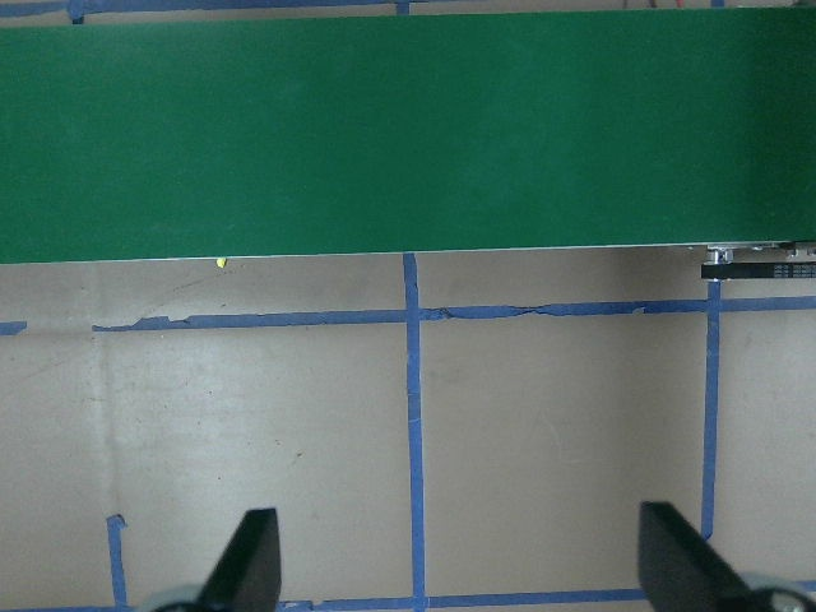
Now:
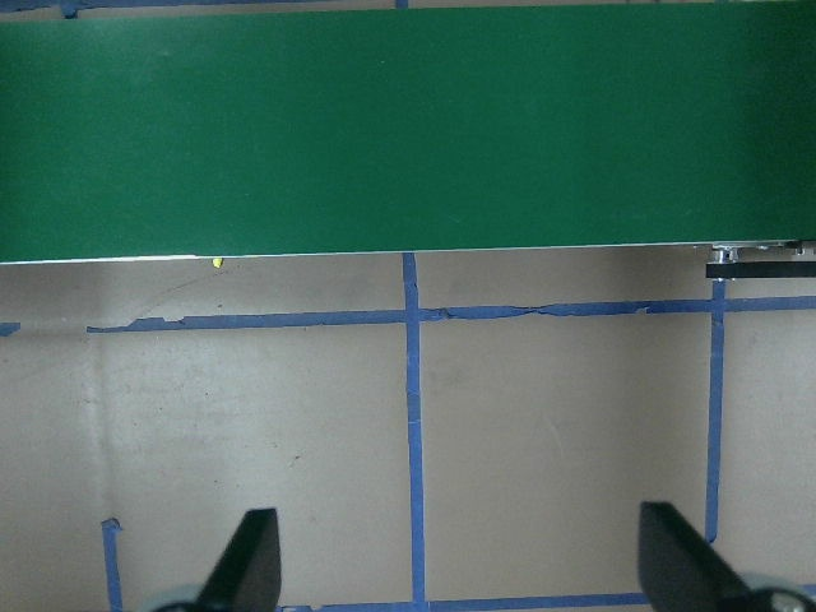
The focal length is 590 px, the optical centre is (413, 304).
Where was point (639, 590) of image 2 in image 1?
[637, 587]
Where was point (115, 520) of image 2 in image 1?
[120, 517]
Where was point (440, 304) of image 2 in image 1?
[440, 303]
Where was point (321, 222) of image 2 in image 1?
[324, 223]
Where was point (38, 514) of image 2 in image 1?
[44, 510]
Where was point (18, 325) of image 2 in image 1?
[25, 324]
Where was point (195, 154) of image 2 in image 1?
[200, 157]
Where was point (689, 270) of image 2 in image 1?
[684, 271]
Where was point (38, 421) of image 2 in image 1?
[45, 418]
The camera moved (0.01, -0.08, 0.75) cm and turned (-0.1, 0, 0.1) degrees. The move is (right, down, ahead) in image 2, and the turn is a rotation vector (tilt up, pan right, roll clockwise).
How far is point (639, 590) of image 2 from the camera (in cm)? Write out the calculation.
Same point in image 1: (637, 587)
Lens distortion: small
Without the rotation = (637, 587) rotated by (0.1, 0, -0.1) degrees = (637, 585)
Shift in y = 585 − 590 = -5 px, too small to triangulate
Depth by eye ≈ 48.8 cm
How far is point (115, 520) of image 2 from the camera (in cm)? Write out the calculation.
Same point in image 1: (120, 517)
Lens distortion: small
Without the rotation = (120, 517) rotated by (0.1, 0, -0.1) degrees = (121, 516)
Shift in x = 121 − 115 = 6 px, too small to triangulate
Depth by eye ≈ 47.7 cm
